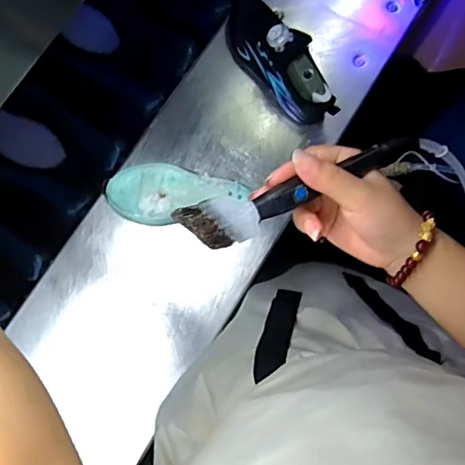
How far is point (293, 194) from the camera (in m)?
0.338
